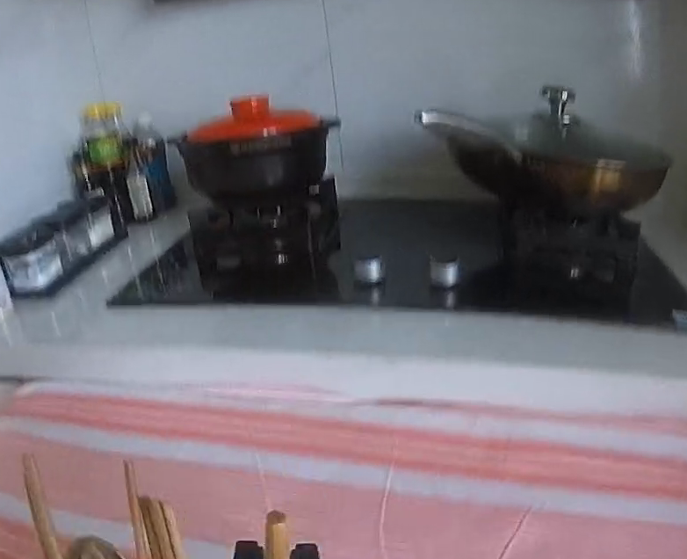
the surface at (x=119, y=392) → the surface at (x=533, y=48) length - 0.863 m.
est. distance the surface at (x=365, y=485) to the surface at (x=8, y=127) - 0.793 m.
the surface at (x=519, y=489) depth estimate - 0.403 m.
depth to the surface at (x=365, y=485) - 0.418 m.
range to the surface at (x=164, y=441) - 0.477 m.
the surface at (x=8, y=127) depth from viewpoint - 0.757 m.
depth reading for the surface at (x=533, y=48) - 0.866 m.
